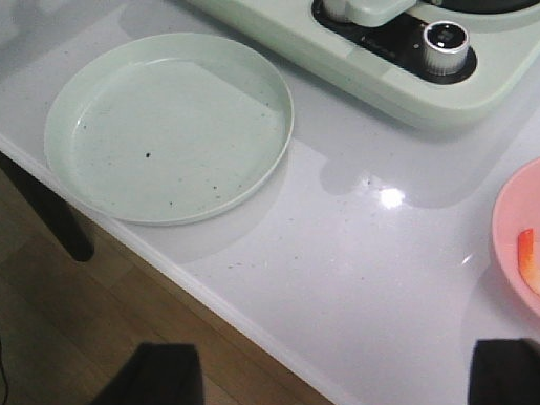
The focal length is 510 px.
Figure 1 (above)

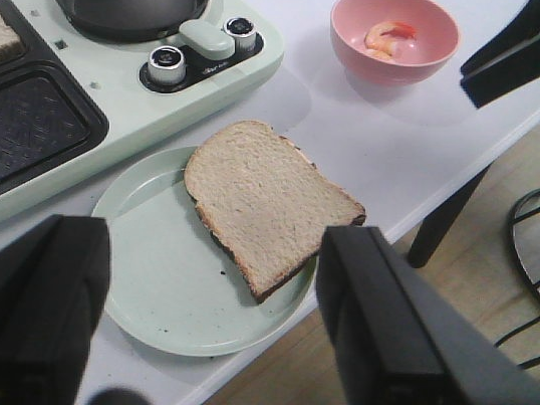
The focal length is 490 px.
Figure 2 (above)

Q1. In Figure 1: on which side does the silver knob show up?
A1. Right.

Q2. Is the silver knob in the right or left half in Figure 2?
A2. Left.

